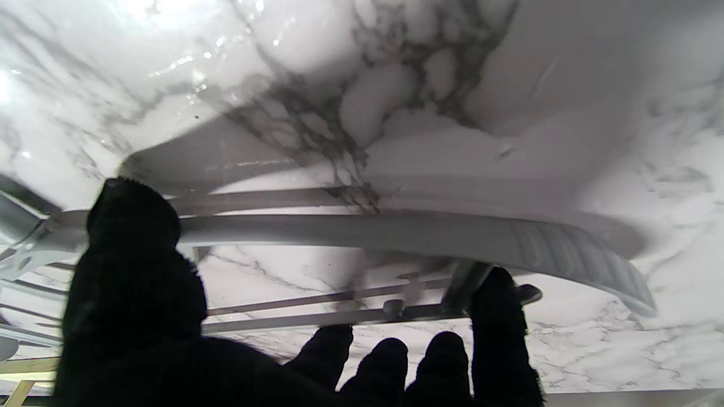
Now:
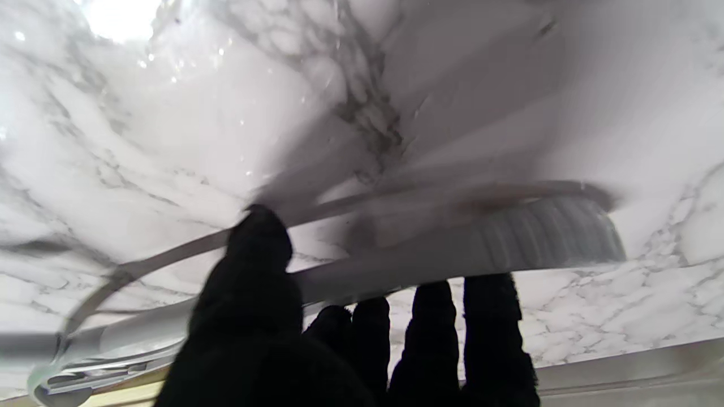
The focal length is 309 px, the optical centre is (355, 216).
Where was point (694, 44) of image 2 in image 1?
[636, 176]
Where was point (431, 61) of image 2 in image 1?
[407, 165]
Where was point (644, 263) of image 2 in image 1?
[602, 323]
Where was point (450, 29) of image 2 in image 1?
[423, 146]
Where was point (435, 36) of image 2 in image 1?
[410, 149]
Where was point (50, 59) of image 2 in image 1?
[88, 130]
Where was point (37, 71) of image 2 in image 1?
[76, 136]
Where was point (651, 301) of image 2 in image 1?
[611, 353]
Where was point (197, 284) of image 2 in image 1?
hidden
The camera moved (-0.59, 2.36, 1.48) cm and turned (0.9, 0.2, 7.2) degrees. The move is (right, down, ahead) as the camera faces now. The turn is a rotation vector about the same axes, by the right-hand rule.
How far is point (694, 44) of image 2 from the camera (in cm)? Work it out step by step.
Same point in image 1: (636, 176)
Lens distortion: too large to triangulate
Depth ≈ 7.8 cm
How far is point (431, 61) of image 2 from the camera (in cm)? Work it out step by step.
Same point in image 1: (407, 165)
Lens distortion: small
Without the rotation = (407, 165) rotated by (-0.9, -0.2, -7.2) degrees = (399, 164)
Disparity in y = 164 - 61 = 103 px
Pixels from centre = 164 - 216 = -52 px
Depth = (focal length * move down - pixels from centre * move ahead) / disparity = (309 * 2.36 - (-52) * 1.48) / 103 = (729.24 - (-76.96)) / 103 = 806.2 / 103 = 7.8 cm
